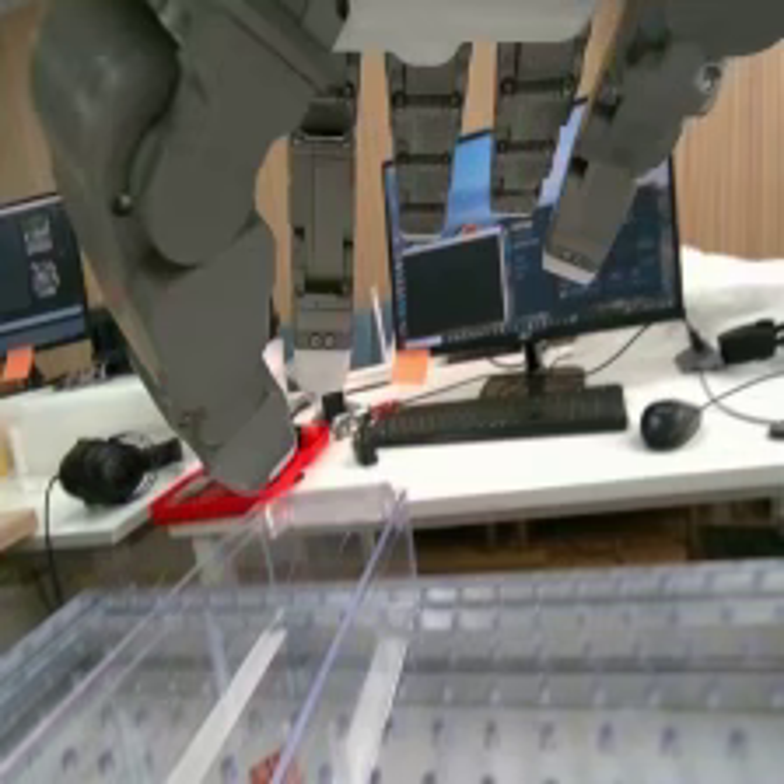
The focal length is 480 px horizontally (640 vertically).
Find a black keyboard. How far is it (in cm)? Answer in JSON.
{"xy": [596, 411], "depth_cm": 73.8}
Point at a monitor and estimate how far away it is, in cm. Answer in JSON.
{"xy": [43, 274], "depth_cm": 142.8}
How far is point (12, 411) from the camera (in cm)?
123.5
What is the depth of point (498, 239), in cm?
94.7
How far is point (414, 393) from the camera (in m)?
1.132
